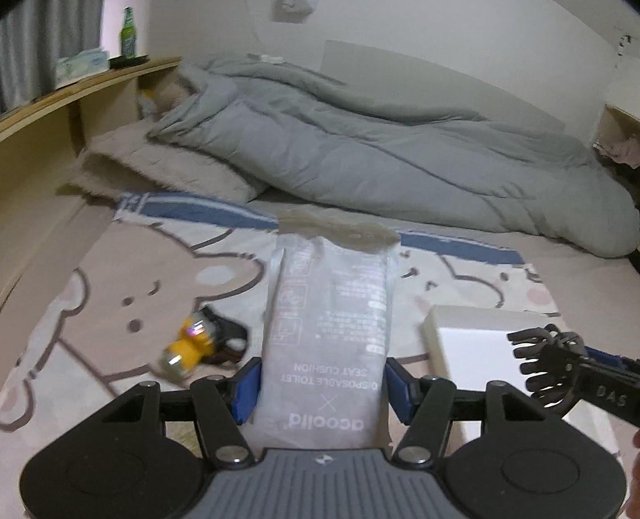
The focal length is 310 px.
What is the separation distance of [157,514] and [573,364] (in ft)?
0.853

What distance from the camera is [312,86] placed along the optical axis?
85.1 centimetres

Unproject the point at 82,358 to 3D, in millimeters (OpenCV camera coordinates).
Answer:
(-336, 127, 324)

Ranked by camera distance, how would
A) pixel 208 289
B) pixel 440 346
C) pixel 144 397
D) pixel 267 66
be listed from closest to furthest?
1. pixel 144 397
2. pixel 440 346
3. pixel 208 289
4. pixel 267 66

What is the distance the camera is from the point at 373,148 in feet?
2.590

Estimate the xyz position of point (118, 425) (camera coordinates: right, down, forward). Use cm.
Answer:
(-5.3, 4.1, 5.9)

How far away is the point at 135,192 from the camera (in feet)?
2.002

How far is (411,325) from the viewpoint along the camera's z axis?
48.9cm

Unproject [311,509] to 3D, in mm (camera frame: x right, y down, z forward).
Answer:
(-2, 43, 41)

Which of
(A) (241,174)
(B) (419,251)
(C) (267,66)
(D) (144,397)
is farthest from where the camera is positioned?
(C) (267,66)

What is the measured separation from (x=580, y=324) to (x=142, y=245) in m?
1.002

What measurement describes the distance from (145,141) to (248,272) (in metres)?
0.404

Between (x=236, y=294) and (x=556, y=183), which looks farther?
(x=556, y=183)

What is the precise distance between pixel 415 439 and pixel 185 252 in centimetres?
55.6

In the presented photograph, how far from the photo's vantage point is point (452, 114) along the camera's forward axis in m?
0.992

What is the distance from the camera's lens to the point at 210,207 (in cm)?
62.3

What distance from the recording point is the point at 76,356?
0.321m

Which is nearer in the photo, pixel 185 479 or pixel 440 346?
pixel 185 479

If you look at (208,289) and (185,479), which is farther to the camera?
(208,289)

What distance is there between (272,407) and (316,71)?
1.217 meters

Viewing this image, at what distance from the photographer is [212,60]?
30.58 inches

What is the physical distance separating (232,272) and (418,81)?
1.044 m

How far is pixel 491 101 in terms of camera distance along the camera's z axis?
105.8 cm
